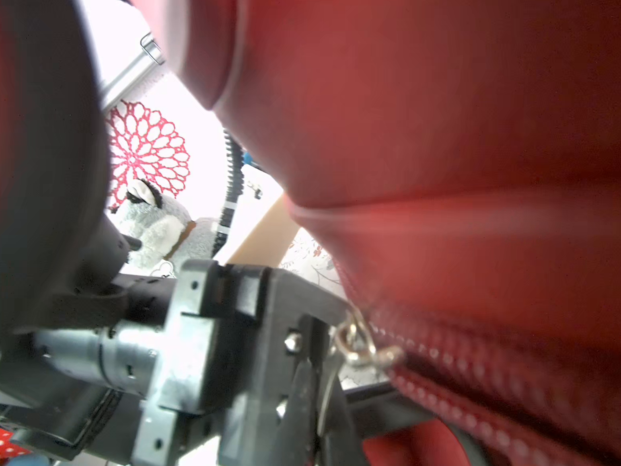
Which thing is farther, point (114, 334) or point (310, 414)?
point (114, 334)

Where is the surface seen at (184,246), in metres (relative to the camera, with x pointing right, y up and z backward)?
(-0.208, -0.021, -0.449)

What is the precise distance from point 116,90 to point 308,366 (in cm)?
62.9

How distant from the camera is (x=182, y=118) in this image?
21.63 inches

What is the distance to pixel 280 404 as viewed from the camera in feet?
0.323

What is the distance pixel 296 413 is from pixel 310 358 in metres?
0.034

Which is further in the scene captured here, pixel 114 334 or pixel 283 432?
pixel 114 334

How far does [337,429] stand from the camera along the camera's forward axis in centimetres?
6.6

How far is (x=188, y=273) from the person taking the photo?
0.370 feet

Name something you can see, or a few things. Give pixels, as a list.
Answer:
- red zipper track (490,410)

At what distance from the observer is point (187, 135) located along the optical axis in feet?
1.839

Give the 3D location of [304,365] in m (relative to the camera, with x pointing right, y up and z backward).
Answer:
(-0.002, -0.042, -0.092)

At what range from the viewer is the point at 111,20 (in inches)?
19.15

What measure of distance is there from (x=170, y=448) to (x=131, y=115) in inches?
23.90

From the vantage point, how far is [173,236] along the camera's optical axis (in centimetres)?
44.0

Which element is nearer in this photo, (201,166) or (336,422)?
(336,422)

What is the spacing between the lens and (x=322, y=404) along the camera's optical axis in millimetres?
77

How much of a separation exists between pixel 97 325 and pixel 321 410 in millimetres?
117
